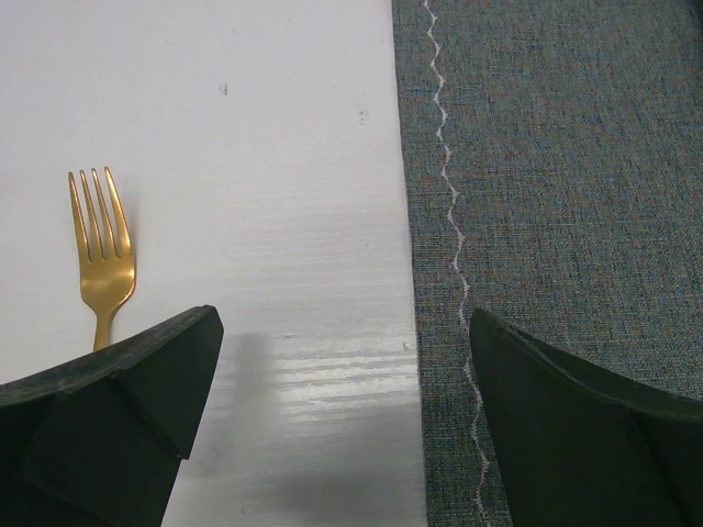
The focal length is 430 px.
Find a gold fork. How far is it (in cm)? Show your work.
Pixel: (108, 271)
Endpoints: (79, 261), (133, 255)
Size in pixels = sqrt((133 - 79)^2 + (261 - 255)^2) = 54 px
Real size ≈ 2.3 cm
Depth = focal length * real size / size in pixels = 430 * 2.3 / 54 = 18.3 cm
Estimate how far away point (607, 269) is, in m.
0.19
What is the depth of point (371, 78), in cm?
22.5
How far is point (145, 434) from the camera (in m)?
0.10
